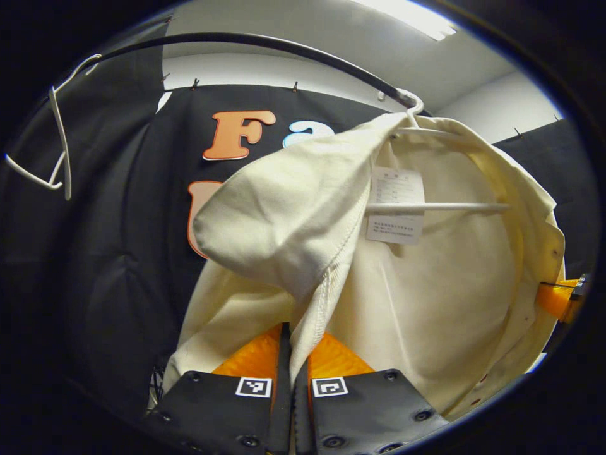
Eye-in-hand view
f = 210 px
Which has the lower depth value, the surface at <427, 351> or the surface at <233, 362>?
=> The surface at <233, 362>
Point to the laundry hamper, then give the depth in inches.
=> The camera can't see the laundry hamper from here.
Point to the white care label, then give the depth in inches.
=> <397, 227>, 6.2in
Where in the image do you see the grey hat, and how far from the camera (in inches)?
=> The camera can't see the grey hat from here.
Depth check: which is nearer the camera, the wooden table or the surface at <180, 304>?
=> I can't spot any wooden table.
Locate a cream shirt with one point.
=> <433, 297>
